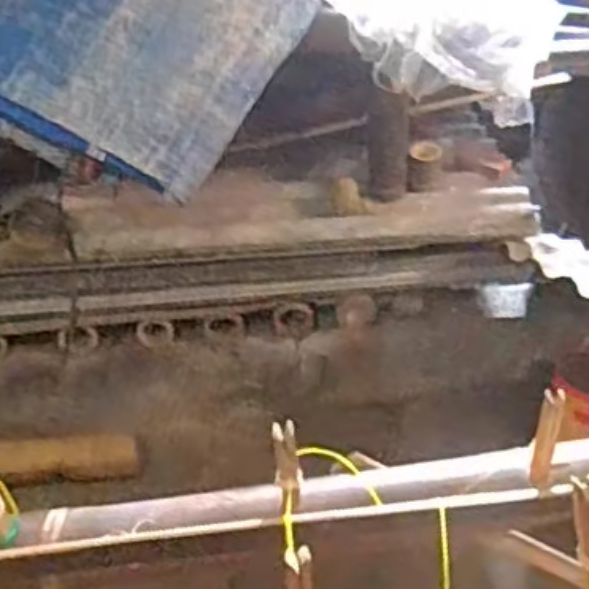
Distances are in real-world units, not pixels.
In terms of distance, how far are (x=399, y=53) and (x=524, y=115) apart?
0.297 m

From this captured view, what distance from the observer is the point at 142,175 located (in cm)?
134.9

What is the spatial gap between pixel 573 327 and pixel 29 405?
3.521ft

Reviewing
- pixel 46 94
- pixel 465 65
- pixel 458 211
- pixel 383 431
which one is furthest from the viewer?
pixel 383 431

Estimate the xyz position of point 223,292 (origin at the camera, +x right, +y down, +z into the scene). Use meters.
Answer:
(-0.131, -0.006, 1.676)

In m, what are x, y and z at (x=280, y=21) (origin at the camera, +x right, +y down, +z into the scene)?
(-0.024, -0.449, 1.413)

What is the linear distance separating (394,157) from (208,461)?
2.297 feet

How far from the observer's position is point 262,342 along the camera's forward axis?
1.728 meters

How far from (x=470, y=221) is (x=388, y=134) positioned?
0.224 m

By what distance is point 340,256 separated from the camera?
1657mm

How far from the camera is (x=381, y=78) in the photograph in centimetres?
145.5

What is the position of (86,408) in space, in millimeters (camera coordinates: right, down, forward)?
(-388, 210, 1735)

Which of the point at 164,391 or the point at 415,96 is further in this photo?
the point at 164,391

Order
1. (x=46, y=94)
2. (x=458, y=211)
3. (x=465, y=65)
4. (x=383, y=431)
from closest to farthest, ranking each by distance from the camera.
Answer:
(x=46, y=94) < (x=465, y=65) < (x=458, y=211) < (x=383, y=431)

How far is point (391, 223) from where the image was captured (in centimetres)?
156.4

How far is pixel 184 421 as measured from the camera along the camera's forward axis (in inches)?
69.82

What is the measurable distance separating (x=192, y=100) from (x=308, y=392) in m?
0.691

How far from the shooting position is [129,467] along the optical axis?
178.4 cm

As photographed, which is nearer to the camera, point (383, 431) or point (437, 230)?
point (437, 230)

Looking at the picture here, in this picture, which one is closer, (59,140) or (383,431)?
(59,140)

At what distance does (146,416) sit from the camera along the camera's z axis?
5.785 feet

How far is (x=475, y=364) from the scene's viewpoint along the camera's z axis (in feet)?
6.052

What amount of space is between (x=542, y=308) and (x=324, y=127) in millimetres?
594
